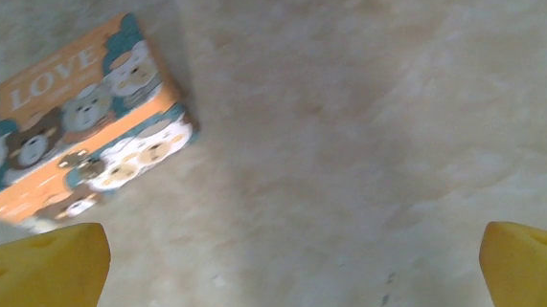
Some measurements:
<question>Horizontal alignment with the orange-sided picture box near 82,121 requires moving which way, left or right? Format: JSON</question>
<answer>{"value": "left"}</answer>
